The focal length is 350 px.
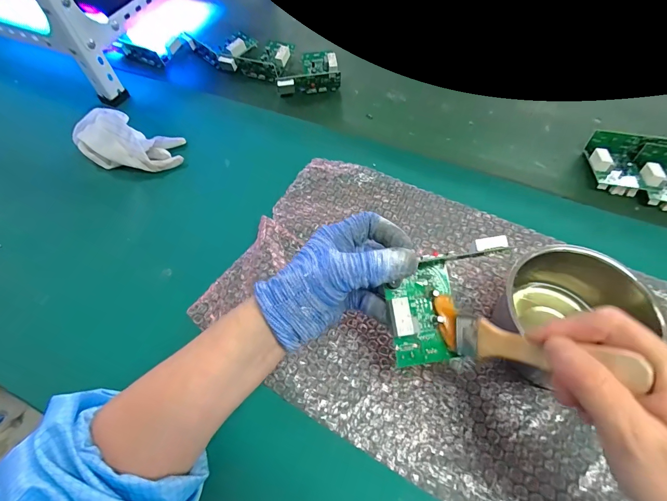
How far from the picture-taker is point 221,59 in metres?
0.58

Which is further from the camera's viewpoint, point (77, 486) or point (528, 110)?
point (528, 110)

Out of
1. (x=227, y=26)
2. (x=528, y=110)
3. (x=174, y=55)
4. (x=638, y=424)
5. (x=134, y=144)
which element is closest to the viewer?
(x=638, y=424)

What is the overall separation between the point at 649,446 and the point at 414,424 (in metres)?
0.17

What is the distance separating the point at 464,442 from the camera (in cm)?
29.5

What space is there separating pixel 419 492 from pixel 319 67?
1.935 feet

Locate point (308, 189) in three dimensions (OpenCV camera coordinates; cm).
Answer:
(-3.3, -7.9, 45.1)

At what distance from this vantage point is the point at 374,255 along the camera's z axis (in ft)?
0.82

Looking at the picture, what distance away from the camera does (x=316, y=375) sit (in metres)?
0.33

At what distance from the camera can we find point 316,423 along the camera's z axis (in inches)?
12.10

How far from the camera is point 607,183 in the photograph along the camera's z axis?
441mm

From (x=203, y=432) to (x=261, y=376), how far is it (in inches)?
2.18

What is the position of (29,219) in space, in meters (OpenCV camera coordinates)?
(-0.391, -0.040, 0.447)

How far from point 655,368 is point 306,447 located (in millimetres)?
250

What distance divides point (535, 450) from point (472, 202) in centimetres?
34.2

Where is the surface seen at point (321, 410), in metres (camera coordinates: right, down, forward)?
(-0.011, 0.144, 0.311)

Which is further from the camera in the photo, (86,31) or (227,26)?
(227,26)

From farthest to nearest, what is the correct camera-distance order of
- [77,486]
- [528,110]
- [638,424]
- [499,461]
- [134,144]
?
[528,110], [134,144], [499,461], [77,486], [638,424]

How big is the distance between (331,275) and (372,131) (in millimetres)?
359

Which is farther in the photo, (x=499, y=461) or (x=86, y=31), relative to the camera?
(x=86, y=31)

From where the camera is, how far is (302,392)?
31.7 centimetres

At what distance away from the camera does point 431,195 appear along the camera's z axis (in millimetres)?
442

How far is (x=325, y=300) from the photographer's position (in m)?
0.25
